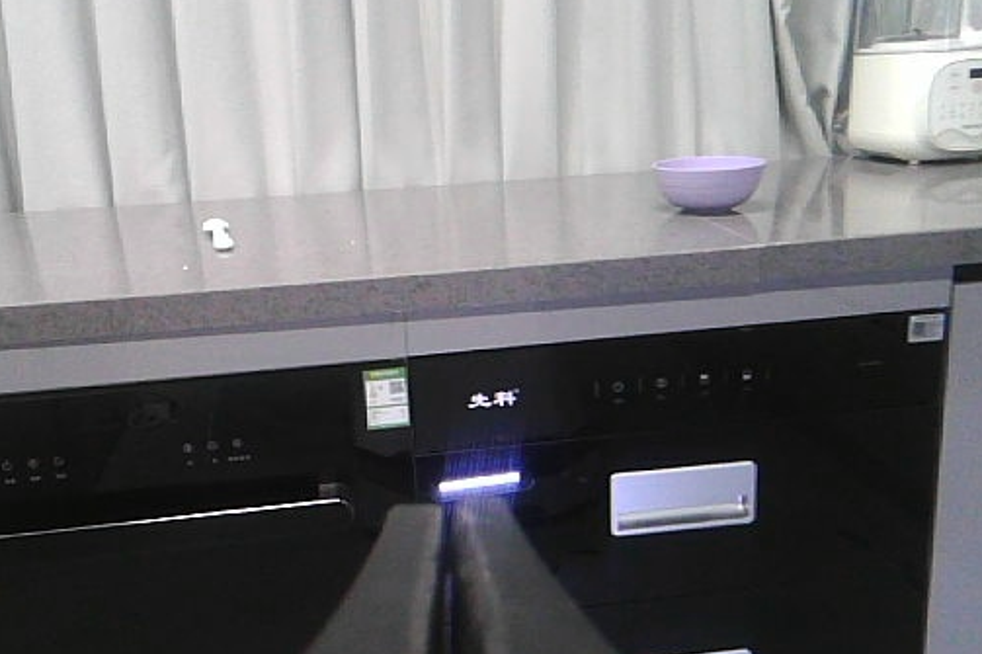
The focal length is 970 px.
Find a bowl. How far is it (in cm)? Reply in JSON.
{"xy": [703, 182], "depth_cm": 114.0}
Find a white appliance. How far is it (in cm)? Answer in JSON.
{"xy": [934, 94], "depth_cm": 140.7}
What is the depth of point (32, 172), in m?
1.51
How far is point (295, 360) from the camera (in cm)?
97.8
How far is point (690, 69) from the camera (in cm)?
159.2
